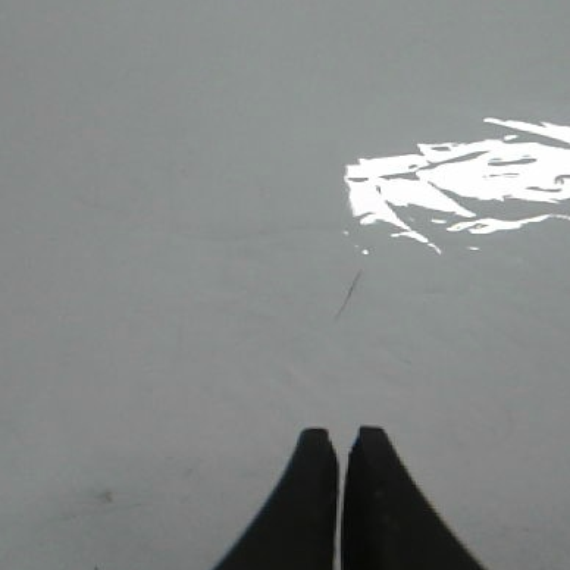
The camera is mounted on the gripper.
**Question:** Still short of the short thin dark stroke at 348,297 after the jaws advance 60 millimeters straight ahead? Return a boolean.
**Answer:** True

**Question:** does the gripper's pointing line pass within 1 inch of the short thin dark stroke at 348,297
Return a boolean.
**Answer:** True

